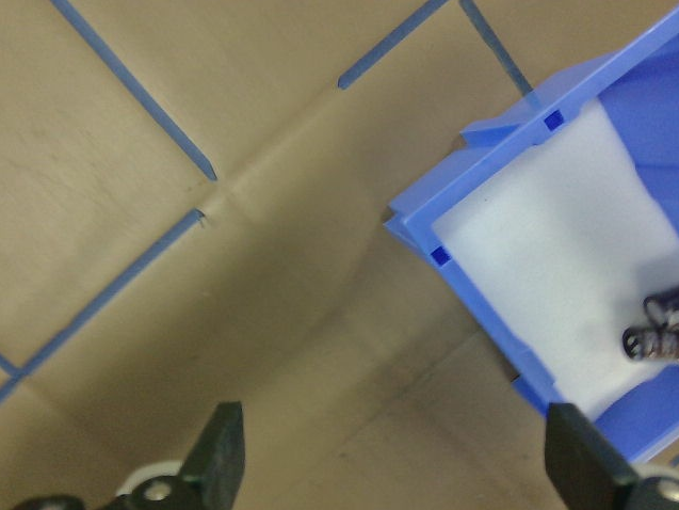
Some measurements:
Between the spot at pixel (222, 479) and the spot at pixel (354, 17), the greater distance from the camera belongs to the spot at pixel (354, 17).
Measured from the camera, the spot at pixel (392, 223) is 40.1 cm away.
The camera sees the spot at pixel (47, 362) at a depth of 41.3 cm.
